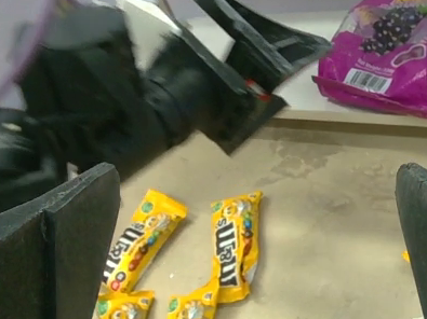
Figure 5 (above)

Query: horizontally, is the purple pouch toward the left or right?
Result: right
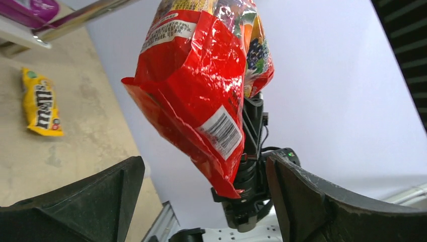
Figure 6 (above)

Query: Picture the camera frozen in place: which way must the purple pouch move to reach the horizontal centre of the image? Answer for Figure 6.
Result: right
